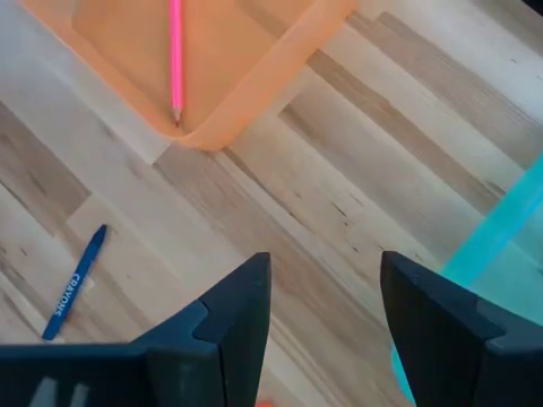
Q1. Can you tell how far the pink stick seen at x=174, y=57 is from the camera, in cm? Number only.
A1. 27.6

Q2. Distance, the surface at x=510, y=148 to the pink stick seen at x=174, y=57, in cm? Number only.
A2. 25.2

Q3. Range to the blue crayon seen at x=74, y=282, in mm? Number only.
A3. 271

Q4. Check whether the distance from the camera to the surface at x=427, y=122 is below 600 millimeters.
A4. yes

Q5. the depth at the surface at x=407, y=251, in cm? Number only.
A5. 24.8

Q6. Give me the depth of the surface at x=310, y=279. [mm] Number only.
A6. 254

